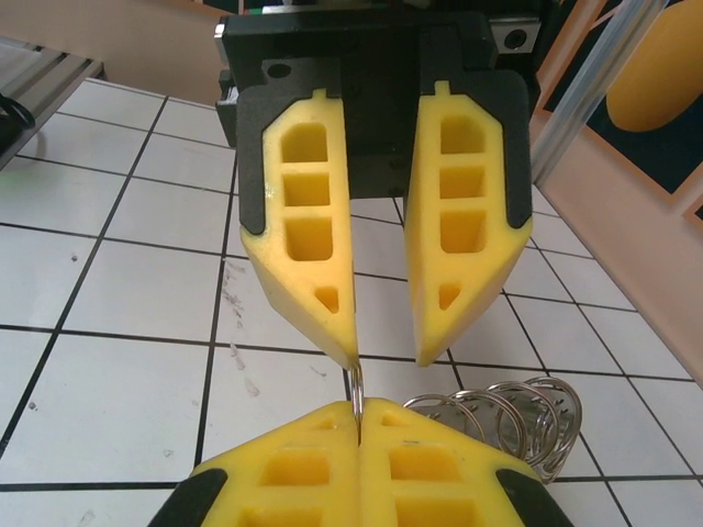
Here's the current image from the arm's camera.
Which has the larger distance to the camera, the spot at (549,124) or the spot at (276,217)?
spot at (549,124)
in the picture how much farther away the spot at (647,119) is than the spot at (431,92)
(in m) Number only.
0.505
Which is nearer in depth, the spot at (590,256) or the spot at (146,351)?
spot at (146,351)
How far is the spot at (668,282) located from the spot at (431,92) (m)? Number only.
0.592
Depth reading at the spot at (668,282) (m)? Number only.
0.550
